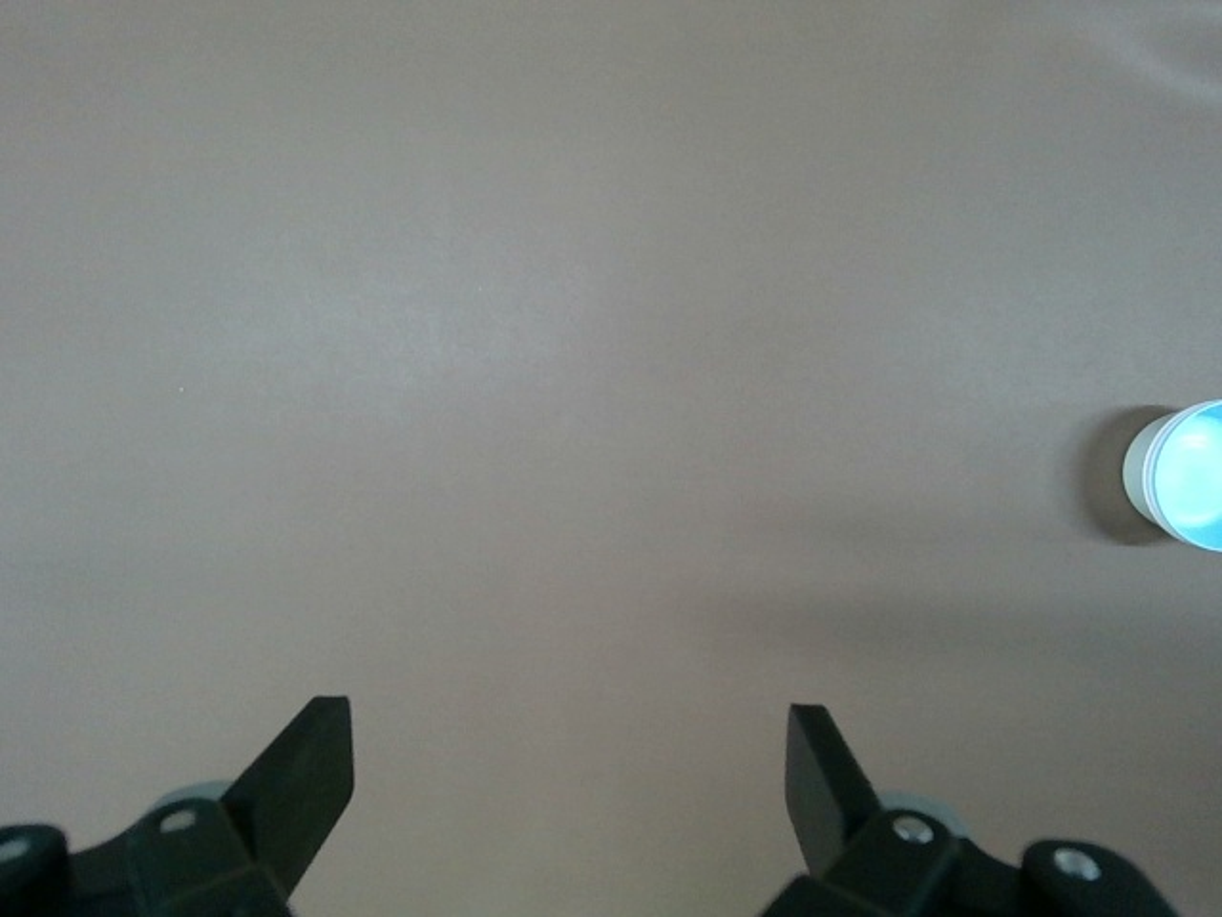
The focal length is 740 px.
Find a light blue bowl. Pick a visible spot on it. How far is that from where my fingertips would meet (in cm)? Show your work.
Where the fingertips would meet: at (570, 746), depth: about 16.4 cm
Light blue bowl: at (1173, 463), depth: about 60.0 cm
Forward = object depth - fingertip depth = 60.0 - 16.4 = 43.6 cm
Right of the fingertips: about 46.6 cm
Down from the fingertips: about -6.5 cm
Total distance = sqrt(forward^2 + right^2 + down^2) = sqrt(43.6^2 + 46.6^2 + (-6.5)^2) = 64.1 cm
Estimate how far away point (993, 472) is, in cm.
63.3
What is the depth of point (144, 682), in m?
0.680
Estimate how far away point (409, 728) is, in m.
0.672
